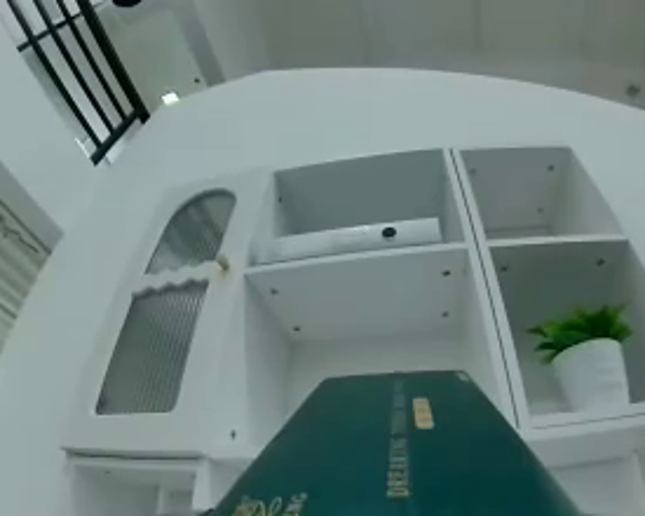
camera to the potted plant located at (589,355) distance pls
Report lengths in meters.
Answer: About 0.372 meters from the camera.
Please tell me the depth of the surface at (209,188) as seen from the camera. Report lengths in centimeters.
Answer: It's roughly 87.2 centimeters from the lens.
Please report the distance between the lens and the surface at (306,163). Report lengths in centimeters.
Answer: Its depth is about 84.7 centimeters.
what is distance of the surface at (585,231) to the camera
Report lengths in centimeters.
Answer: That's 62.2 centimeters.
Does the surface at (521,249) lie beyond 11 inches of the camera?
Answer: yes
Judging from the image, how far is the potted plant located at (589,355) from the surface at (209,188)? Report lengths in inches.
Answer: 33.3 inches
